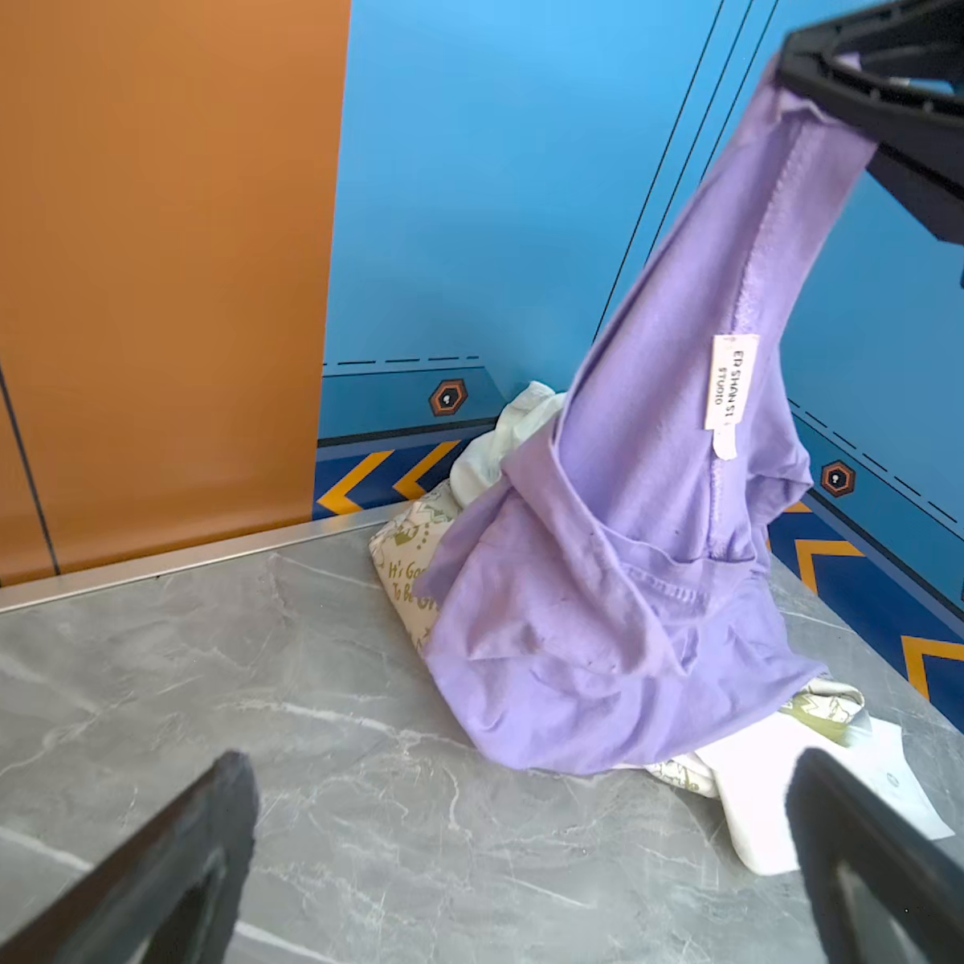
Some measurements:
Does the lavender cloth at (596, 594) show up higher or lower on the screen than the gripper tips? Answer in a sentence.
In the photo, the lavender cloth at (596, 594) appears higher than the gripper tips.
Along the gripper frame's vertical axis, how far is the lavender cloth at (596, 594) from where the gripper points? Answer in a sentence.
You'd move 80 millimeters down.
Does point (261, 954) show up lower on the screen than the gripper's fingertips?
Yes.
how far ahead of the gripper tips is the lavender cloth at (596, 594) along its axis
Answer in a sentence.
It's 150 millimeters.
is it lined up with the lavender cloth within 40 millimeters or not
No.
